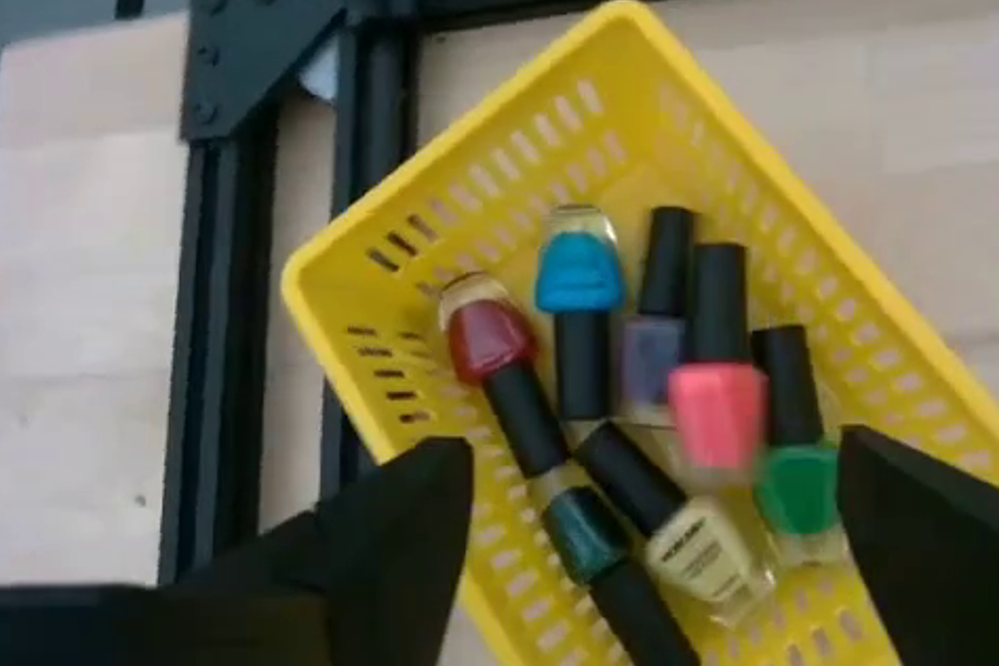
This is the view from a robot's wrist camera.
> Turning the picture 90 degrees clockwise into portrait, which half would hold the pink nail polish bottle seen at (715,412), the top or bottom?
bottom
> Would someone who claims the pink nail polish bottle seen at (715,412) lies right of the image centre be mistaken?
no
